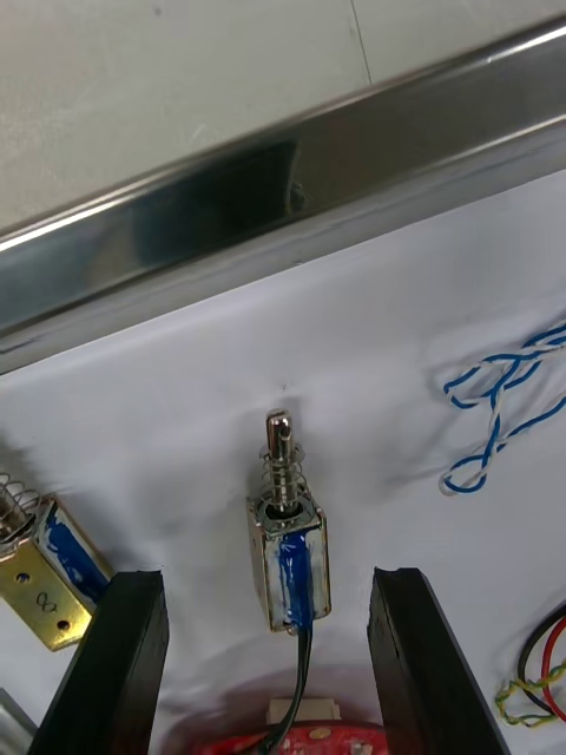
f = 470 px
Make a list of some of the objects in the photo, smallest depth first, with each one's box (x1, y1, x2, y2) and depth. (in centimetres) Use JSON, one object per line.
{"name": "metal solenoid", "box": [248, 409, 331, 631], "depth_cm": 10.1}
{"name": "blue and white wire", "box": [439, 319, 566, 495], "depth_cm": 10.7}
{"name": "red circuit board", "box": [196, 722, 388, 755], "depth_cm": 12.6}

